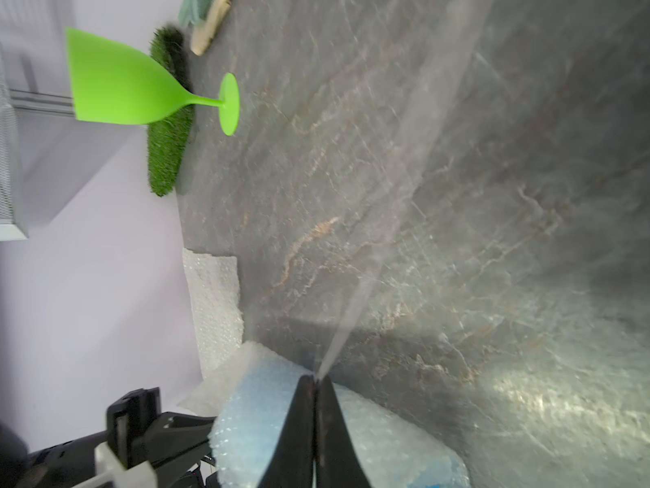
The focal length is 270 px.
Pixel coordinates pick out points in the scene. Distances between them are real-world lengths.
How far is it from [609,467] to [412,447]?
8.2cm

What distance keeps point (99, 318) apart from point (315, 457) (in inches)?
29.79

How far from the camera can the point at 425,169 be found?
16.6 cm

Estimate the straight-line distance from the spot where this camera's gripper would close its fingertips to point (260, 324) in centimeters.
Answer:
29.1

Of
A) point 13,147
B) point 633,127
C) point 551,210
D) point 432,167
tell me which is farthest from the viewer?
point 13,147

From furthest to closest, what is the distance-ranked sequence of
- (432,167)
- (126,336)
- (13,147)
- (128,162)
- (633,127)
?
(128,162), (126,336), (13,147), (432,167), (633,127)

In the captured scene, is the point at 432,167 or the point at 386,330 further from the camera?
the point at 386,330

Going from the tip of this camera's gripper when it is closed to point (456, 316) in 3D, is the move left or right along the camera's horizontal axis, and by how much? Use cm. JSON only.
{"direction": "right", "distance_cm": 8.0}

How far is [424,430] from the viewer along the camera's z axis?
0.189 m

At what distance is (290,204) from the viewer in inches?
11.05

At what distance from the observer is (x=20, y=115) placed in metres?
0.584

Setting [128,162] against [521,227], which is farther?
[128,162]

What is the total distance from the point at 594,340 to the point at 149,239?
81.9 centimetres

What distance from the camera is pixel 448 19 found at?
5.76 inches

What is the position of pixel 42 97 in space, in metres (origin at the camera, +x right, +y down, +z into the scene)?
(-0.654, -0.315, 0.590)

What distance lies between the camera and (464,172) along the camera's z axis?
0.150 meters

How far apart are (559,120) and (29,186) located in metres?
0.897

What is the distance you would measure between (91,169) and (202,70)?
449 millimetres

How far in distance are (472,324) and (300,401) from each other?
117 mm

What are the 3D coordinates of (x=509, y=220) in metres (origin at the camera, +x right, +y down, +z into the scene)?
(0.089, -0.011, 0.138)

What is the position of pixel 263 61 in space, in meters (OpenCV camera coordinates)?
(-0.067, -0.185, 0.289)

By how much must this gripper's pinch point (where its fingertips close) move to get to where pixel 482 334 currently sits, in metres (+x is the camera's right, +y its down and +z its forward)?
(0.089, -0.003, 0.058)

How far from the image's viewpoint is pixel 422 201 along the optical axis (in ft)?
0.560

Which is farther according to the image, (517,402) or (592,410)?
(517,402)

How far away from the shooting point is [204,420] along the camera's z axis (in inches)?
10.69

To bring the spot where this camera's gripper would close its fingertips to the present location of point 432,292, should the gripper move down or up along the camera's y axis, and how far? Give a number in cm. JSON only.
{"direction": "up", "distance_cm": 2.1}

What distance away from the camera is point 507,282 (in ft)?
0.465
